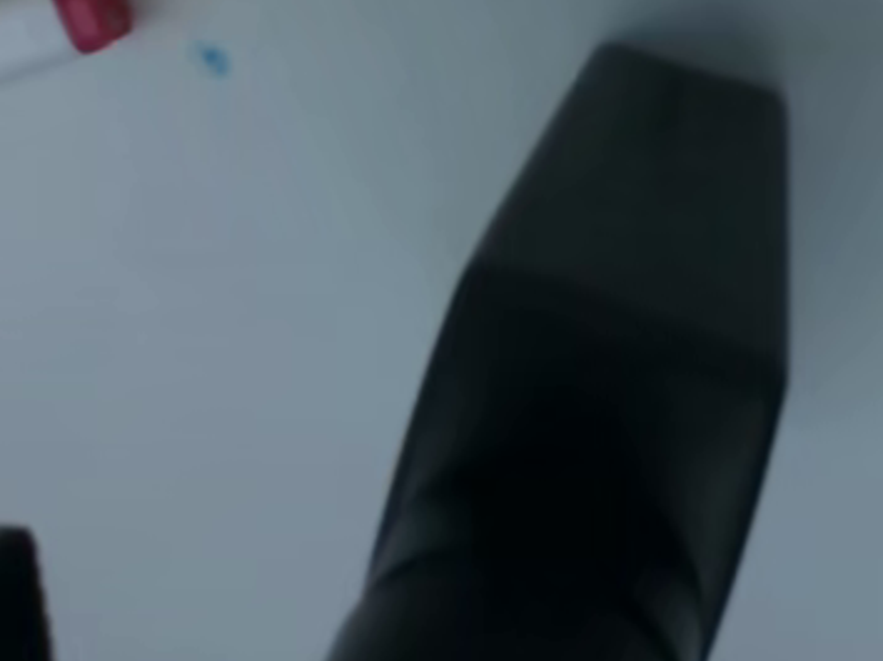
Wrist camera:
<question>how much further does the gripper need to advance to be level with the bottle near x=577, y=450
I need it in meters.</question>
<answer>0.020</answer>
